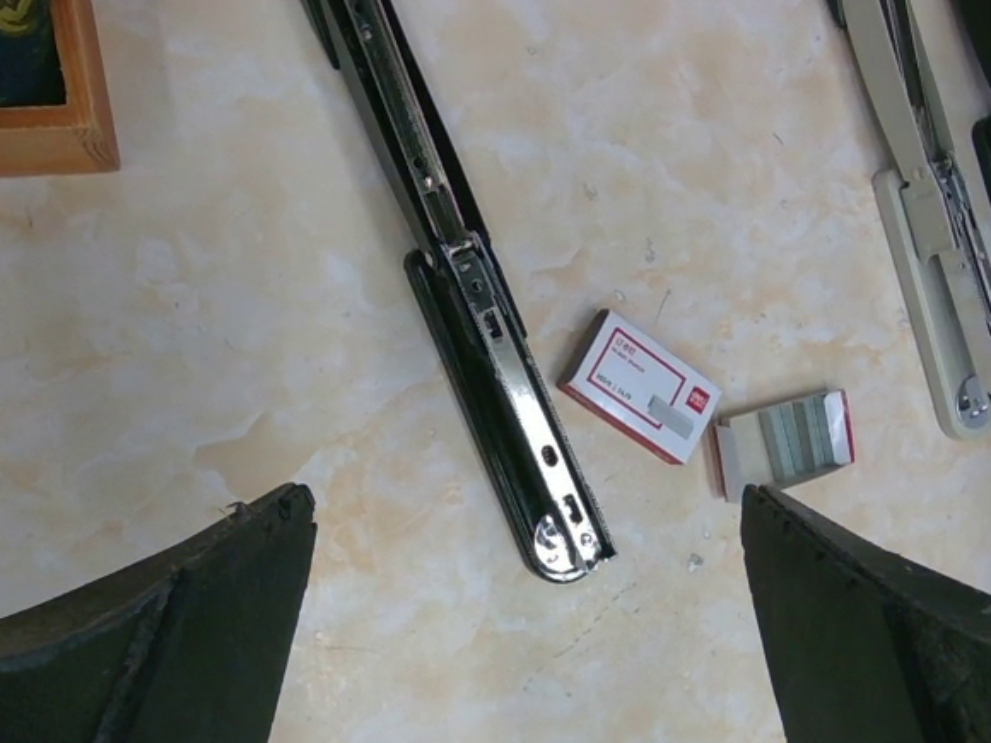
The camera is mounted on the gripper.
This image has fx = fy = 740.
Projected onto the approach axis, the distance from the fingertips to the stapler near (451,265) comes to thirteen centimetres.
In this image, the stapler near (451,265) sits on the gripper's left.
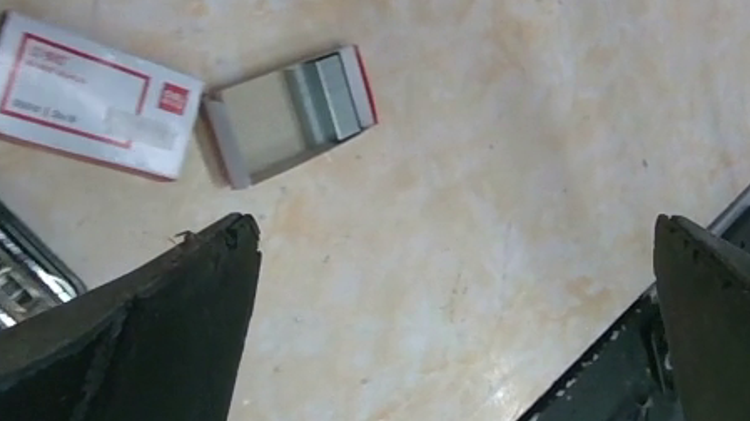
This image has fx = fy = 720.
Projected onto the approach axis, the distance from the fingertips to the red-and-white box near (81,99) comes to eight centimetres.
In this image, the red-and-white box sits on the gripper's left.
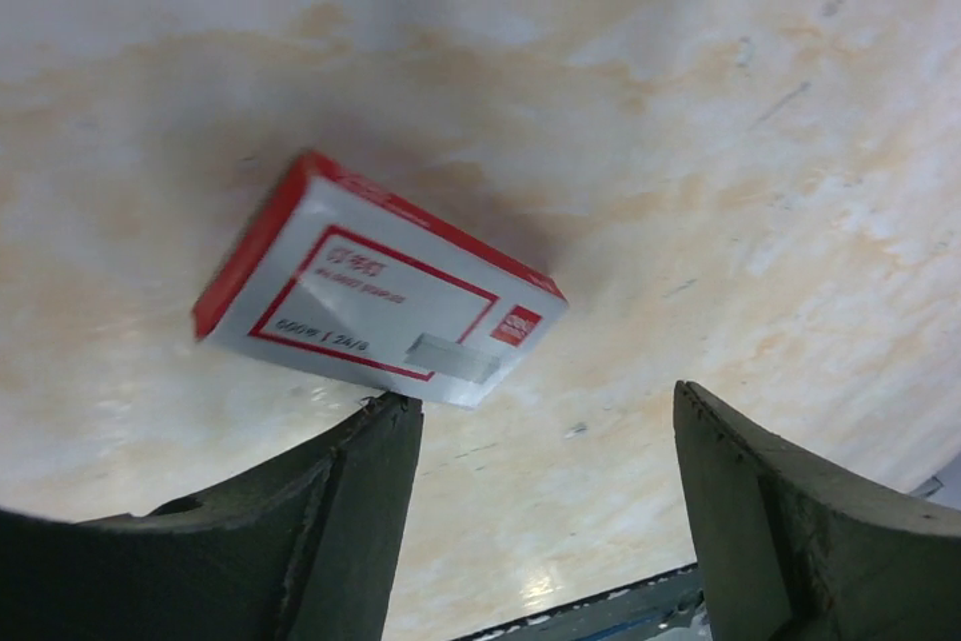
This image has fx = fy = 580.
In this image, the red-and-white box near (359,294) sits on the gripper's left.
